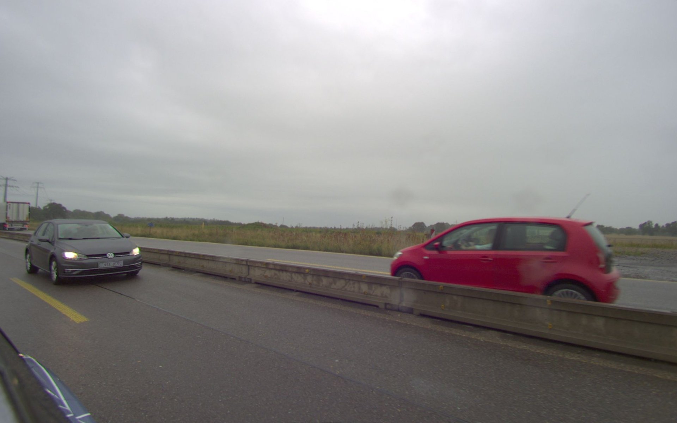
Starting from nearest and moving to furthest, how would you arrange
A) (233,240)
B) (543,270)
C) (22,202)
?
(543,270) < (233,240) < (22,202)

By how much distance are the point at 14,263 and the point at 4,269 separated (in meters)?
1.78

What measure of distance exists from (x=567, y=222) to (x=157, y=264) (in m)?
10.8

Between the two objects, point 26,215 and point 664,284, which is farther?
point 26,215

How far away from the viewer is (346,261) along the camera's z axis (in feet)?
40.0

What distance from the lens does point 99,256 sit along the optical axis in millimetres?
8959

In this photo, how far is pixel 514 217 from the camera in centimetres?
523

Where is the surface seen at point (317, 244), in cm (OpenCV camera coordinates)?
(-89, 192, 2030)

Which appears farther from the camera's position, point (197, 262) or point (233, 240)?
point (233, 240)

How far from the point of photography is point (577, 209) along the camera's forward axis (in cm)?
471

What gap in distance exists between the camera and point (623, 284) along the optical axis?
4.31m

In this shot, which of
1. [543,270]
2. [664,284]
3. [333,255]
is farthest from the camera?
[333,255]

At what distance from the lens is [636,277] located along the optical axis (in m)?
4.26

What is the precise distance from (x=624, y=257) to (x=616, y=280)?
29cm

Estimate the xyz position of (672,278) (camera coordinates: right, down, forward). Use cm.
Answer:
(391, 77, 405)

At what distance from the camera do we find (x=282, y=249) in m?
17.5

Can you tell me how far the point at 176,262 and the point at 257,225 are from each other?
5476 cm

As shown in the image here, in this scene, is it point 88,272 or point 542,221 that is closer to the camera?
point 542,221

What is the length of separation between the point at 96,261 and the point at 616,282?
10573 millimetres

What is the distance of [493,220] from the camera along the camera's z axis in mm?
5442

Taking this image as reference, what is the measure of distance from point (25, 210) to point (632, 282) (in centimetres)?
6562

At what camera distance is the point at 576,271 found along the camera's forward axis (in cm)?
467

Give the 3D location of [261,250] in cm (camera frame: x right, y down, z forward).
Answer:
(-344, 188, 1681)
